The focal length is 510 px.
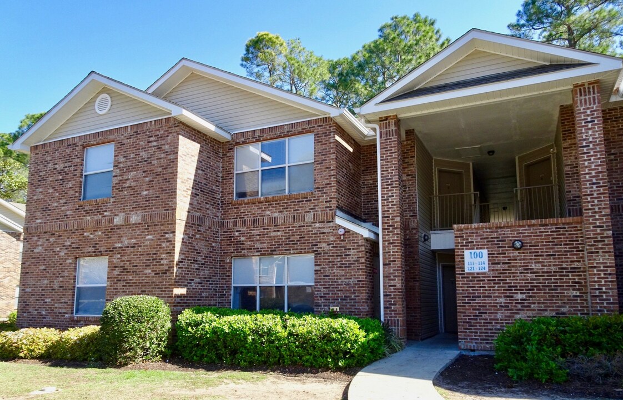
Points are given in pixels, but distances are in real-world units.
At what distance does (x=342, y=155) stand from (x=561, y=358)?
688 cm

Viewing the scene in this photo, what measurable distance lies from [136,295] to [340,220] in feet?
16.0

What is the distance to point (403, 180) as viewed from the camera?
13.4 metres

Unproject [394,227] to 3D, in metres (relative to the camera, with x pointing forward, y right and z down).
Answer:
(11.54, 1.89, 0.63)

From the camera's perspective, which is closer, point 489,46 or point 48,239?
point 489,46

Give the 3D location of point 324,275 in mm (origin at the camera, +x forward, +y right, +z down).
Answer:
(12070, 311, 1805)

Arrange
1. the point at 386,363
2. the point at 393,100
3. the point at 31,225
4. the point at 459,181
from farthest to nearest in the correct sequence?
the point at 459,181
the point at 31,225
the point at 393,100
the point at 386,363

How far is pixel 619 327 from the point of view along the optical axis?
8250mm

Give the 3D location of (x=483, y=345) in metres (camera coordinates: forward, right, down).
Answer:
(10.56, 3.59, 3.03)

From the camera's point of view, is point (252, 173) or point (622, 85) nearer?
point (622, 85)

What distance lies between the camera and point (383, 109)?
11.8m

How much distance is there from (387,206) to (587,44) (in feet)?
49.4

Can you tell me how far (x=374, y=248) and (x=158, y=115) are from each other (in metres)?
6.38

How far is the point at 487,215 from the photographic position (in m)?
18.6

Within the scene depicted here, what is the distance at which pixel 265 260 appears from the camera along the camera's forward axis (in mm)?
12922

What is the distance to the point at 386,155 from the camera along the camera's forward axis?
11.9m

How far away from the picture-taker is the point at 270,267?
12836 mm

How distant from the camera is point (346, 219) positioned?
490 inches

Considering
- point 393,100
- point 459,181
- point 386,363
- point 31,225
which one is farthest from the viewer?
point 459,181

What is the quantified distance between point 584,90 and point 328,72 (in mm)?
19557

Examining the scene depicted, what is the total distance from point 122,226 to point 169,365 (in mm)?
3916

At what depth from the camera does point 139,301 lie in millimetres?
10633

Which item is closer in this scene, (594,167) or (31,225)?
(594,167)
